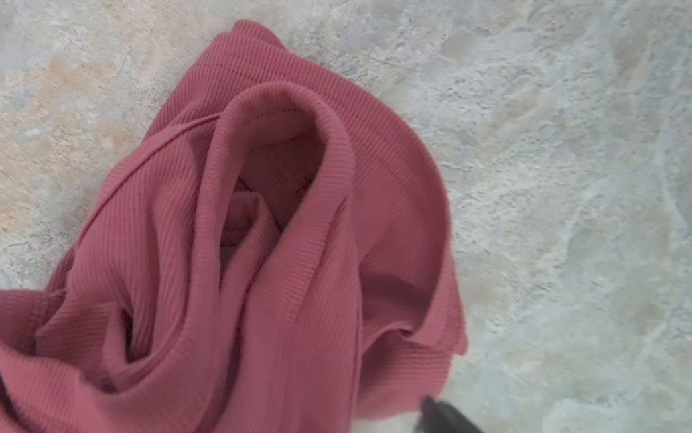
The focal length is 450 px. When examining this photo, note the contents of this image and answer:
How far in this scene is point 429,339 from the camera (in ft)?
0.614

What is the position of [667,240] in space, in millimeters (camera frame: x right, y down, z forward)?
(132, 7, 249)

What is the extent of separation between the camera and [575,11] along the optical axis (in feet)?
0.775

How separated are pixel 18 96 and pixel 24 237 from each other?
0.060 metres

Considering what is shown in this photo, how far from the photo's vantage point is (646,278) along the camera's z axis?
24.6 cm

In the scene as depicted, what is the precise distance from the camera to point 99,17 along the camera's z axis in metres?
0.176

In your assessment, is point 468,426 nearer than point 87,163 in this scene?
Yes

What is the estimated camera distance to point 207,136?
0.469ft

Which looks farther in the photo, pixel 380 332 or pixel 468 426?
pixel 380 332

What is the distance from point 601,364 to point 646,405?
0.077 feet

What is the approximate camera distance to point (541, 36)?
23.2 centimetres

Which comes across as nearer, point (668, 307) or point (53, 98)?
point (53, 98)

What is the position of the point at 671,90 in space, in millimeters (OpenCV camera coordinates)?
(137, -55, 248)

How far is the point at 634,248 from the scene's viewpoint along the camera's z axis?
0.245 m

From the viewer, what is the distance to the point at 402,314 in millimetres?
183

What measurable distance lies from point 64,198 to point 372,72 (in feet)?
0.487

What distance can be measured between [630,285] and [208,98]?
19.9 cm

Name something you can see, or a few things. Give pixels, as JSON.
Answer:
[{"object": "cloth", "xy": [225, 289]}]
